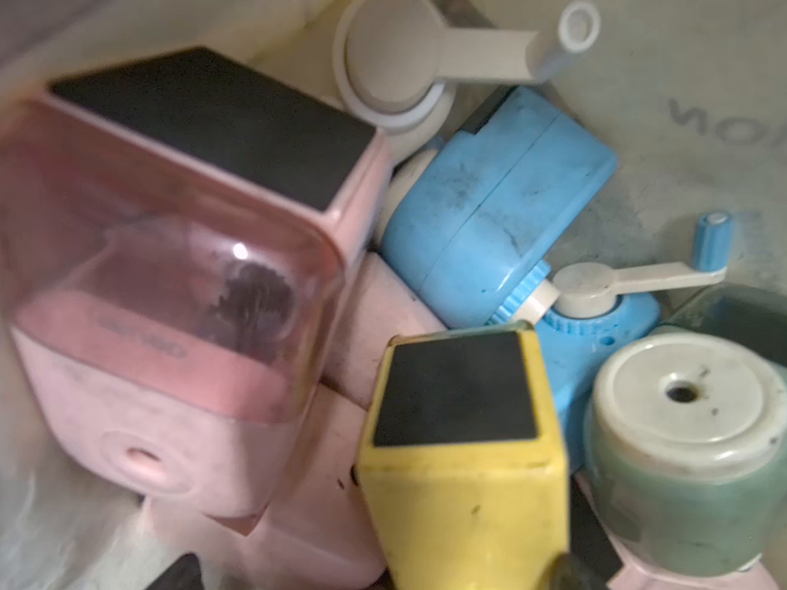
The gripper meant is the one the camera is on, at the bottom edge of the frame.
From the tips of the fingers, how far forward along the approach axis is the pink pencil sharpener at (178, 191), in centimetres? Looking down the gripper's axis, the fingertips are behind the pink pencil sharpener at (178, 191) by 0.5 centimetres.
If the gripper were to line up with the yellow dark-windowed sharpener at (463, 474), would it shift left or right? The side of the gripper that the yellow dark-windowed sharpener at (463, 474) is on is the right.
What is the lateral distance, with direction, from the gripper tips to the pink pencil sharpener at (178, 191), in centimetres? With respect to the gripper tips, the lateral displacement of the pink pencil sharpener at (178, 191) is 3.1 centimetres to the left.
